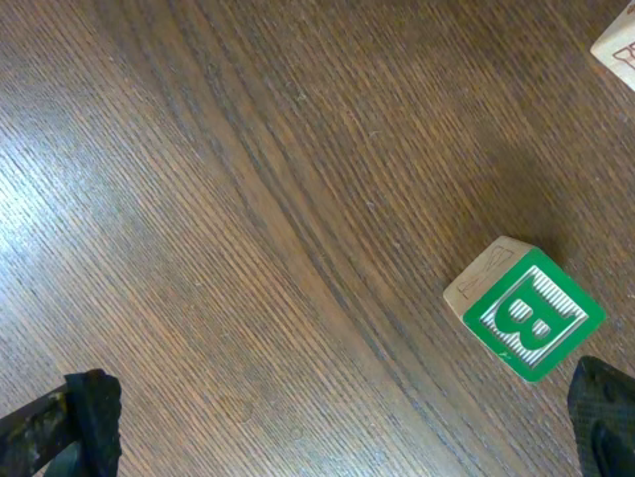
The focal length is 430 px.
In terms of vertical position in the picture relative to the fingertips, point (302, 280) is further up.
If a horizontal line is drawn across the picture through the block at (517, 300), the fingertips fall below it.
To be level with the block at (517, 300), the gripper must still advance 6.1 centimeters.
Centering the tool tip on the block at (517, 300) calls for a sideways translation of 6.8 centimeters right.
